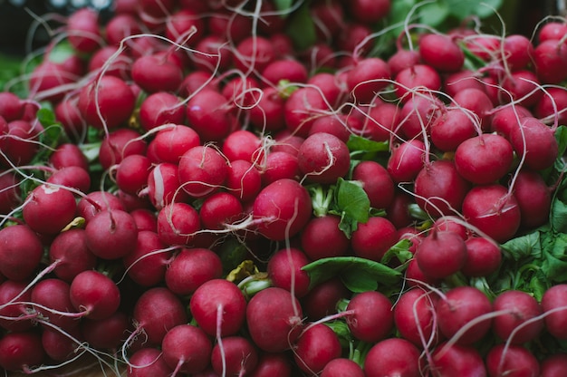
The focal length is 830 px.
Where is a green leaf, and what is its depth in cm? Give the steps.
Position in the image: (351, 273)
Edge pixels: (302, 268), (399, 276)
Apparent size = √((399 - 302)² + (276 - 268)²) = 97 px
True size ≈ 5.5 cm
Distance = focal length × true size / apparent size = 830 × 5.5 / 97 = 47.1 cm
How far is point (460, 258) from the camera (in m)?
0.41
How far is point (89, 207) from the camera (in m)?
0.48
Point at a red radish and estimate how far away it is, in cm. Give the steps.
Position in the image: (273, 319)
Edge pixels: (273, 286), (275, 352)
Apparent size = √((275 - 273)² + (352 - 286)²) = 66 px
True size ≈ 3.4 cm
Distance = focal length × true size / apparent size = 830 × 3.4 / 66 = 42.8 cm
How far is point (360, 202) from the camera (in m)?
0.46
